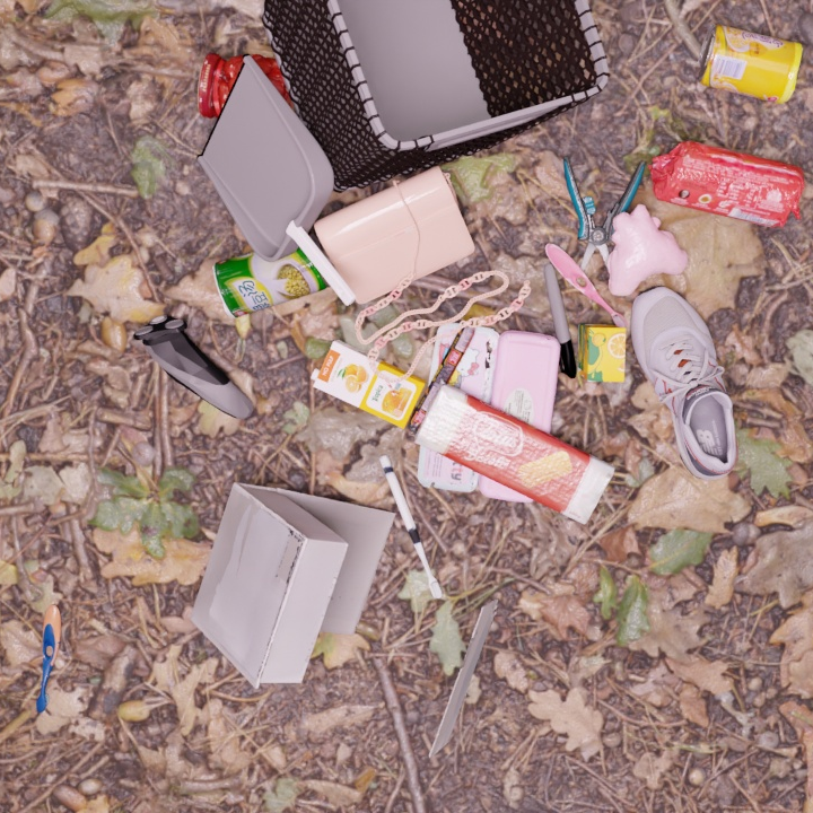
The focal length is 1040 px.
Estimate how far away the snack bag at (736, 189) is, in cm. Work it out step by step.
Opposite edges: (648, 165), (800, 200)
Actual size ≈ 17.6 cm
Size in the image = √((800 − 648)² + (200 − 165)²) = 156 px
Distance from the camera = focal length × actual size ÷ size in the image = 1040 × 17.6 ÷ 156 = 117.3 cm
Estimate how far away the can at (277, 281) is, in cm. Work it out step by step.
Opposite edges: (218, 292), (314, 265)
Actual size ≈ 11.3 cm
Size in the image = √((314 − 218)² + (292 − 265)²) = 100 px
Distance from the camera = focal length × actual size ÷ size in the image = 1040 × 11.3 ÷ 100 = 117.5 cm
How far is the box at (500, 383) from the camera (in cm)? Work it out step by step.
Opposite edges: (510, 330), (488, 497)
Actual size ≈ 19.9 cm
Size in the image = √((510 − 488)² + (497 − 330)²) = 168 px
Distance from the camera = focal length × actual size ÷ size in the image = 1040 × 19.9 ÷ 168 = 123.2 cm
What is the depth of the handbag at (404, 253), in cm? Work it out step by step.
Opposite edges: (331, 289), (464, 222)
Actual size ≈ 16.2 cm
Size in the image = √((464 − 331)² + (289 − 222)²) = 149 px
Distance from the camera = focal length × actual size ÷ size in the image = 1040 × 16.2 ÷ 149 = 113.1 cm
